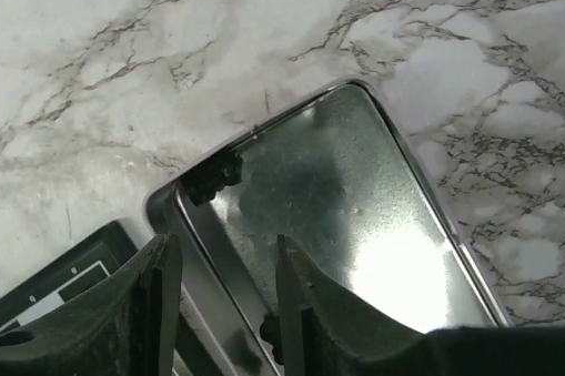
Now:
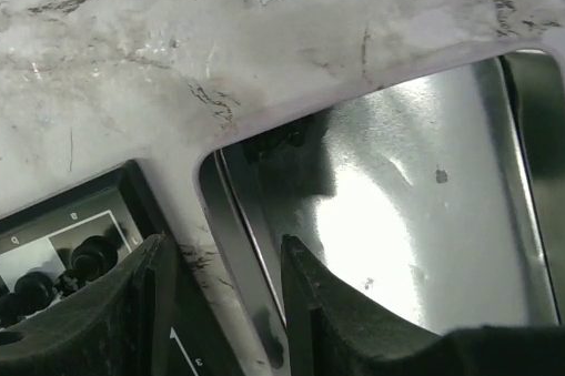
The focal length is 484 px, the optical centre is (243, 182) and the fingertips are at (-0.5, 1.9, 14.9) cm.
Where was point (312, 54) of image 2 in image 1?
[231, 116]
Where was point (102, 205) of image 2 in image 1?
[94, 258]
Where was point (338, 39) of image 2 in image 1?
[247, 101]
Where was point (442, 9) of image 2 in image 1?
[316, 65]
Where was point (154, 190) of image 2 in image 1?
[134, 240]
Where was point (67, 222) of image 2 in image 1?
[69, 276]
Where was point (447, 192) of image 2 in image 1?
[355, 200]
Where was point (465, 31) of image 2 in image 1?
[337, 77]
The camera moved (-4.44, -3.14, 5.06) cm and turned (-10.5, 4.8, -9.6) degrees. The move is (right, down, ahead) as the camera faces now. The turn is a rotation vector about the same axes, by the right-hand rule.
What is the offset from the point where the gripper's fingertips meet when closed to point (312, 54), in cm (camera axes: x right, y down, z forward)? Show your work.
Match in image 1: (231, 116)
Lens distortion: small
Corrected for the turn = (231, 116) rotated by (10.5, -4.8, 9.6) degrees = (208, 17)
Shift in x = 208 − 312 = -104 px
Pixels from centre = 208 − 243 = -35 px
Depth = (focal length × move right − pixels from centre × move ahead) ÷ shift = (484 × (-4.44) − (-35) × 5.06) ÷ (-104) = (-2148.96 − (-177.1)) ÷ (-104) = -1971.86 ÷ (-104) = 19.0 cm
Right of the camera = (x − centre x) × depth ÷ focal length = (312 − 243) × 19.0 ÷ 484 = 2.7 cm
Down from the camera = (y − centre y) × depth ÷ focal length = (54 − 182) × 19.0 ÷ 484 = -5.0 cm
From the fingertips = (right, down, depth) − fingertips = (2.7, -5.0, 19.0) − (-0.5, 1.9, 14.9) = (3.2, -6.9, 4.1) cm
Between the fingers? no
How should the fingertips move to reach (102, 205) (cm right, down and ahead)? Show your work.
Match in image 1: (94, 258)
Lens distortion: small
Corrected for the turn = (94, 258) rotated by (10.5, -4.8, 9.6) degrees = (46, 140)
Shift in y = 140 − 205 = -65 px
Pixels from centre = 140 − 182 = -42 px
Depth = (focal length × move down − pixels from centre × move ahead) ÷ shift = (484 × (-3.14) − (-42) × 5.06) ÷ (-65) = (-1519.76 − (-212.52)) ÷ (-65) = -1307.24 ÷ (-65) = 20.1 cm
Right of the camera = (x − centre x) × depth ÷ focal length = (102 − 243) × 20.1 ÷ 484 = -5.9 cm
Down from the camera = (y − centre y) × depth ÷ focal length = (205 − 182) × 20.1 ÷ 484 = 1.0 cm
From the fingertips = (right, down, depth) − fingertips = (-5.9, 1.0, 20.1) − (-0.5, 1.9, 14.9) = (-5.4, -0.9, 5.2) cm
Between the fingers? no
